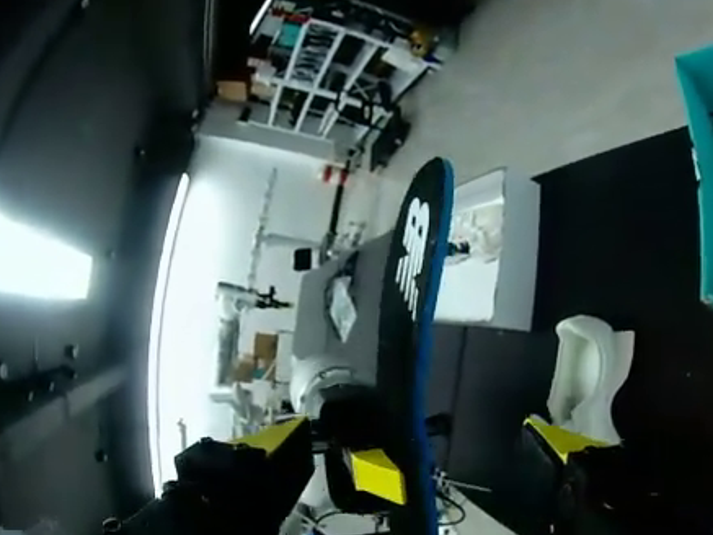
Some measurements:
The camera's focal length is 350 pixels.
Question: Say which is more distant from the camera: the spot at (586, 366) or point (389, 196).
Answer: point (389, 196)

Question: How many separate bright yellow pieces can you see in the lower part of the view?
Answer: There are three bright yellow pieces.

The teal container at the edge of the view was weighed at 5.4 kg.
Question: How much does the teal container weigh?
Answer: 5.4 kg

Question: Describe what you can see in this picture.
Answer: A sideways view of a workshop shows a long black item with a blue edge near yellow-tipped gripper fingers, with a white open box, a smooth white molded object and a teal container on or near a dark surface, and shelves and robotic equipment in the background.

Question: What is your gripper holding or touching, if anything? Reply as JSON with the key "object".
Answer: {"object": "long flat black piece with a blue edge and a white logo, like a shoe insole"}

